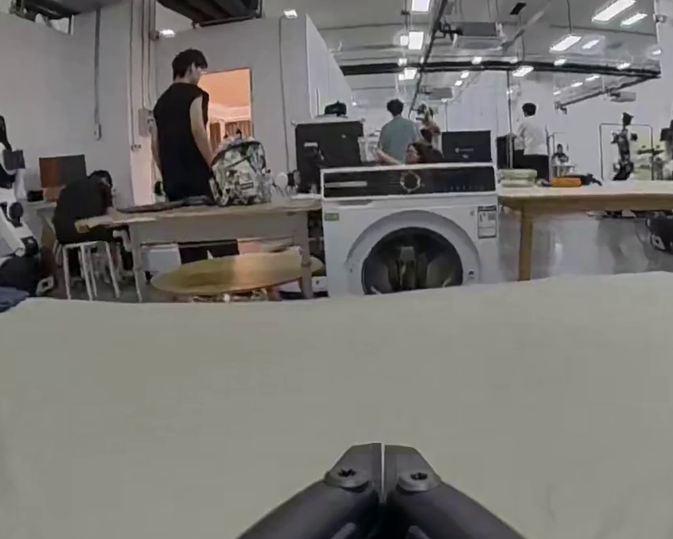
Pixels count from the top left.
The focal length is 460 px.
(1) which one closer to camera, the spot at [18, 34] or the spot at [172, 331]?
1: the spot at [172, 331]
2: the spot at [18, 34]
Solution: 1
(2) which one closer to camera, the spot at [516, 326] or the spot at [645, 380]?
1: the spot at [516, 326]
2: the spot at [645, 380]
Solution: 2
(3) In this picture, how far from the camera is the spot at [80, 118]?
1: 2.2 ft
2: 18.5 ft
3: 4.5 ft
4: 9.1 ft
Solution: 2
